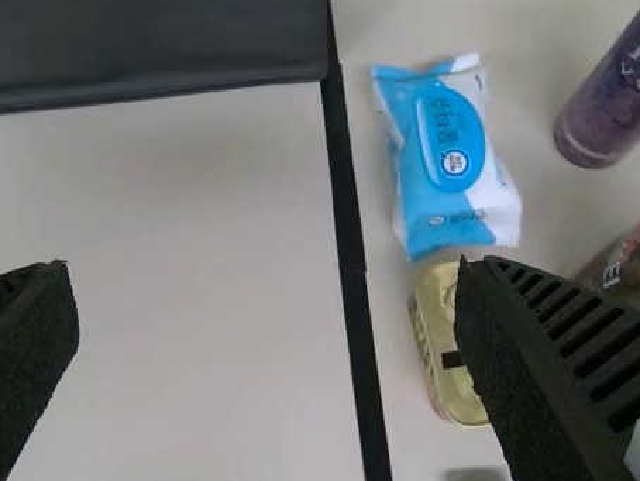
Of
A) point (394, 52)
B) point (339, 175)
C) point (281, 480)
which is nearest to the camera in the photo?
point (281, 480)

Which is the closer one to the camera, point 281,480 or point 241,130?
point 281,480

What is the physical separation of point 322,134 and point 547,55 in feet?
0.661

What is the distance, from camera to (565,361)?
0.082 metres

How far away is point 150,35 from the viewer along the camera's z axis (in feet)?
1.306

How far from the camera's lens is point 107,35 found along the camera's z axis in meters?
0.391

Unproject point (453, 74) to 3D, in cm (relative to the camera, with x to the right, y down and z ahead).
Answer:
(9.7, -12.2, 40.6)

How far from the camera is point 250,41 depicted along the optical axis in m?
0.418

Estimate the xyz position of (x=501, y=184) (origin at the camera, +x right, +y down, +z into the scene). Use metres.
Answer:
(0.122, -0.038, 0.376)

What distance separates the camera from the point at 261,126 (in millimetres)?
449

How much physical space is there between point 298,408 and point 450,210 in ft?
0.559

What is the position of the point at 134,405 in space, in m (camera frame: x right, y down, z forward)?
(-0.130, 0.116, 0.384)

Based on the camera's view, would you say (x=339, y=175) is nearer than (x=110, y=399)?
No

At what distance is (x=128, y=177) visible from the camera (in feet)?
1.436

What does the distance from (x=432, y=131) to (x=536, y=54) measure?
157 millimetres

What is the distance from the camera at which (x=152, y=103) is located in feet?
1.500

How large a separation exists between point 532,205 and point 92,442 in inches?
14.25

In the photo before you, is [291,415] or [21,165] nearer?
[291,415]

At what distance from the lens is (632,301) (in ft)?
1.021

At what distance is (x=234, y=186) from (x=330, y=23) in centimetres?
17.0

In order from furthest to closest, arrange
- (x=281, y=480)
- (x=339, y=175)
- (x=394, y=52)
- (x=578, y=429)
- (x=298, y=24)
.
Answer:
(x=394, y=52) → (x=339, y=175) → (x=298, y=24) → (x=281, y=480) → (x=578, y=429)

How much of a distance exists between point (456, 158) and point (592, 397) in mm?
313

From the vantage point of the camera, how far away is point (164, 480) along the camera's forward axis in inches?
14.52
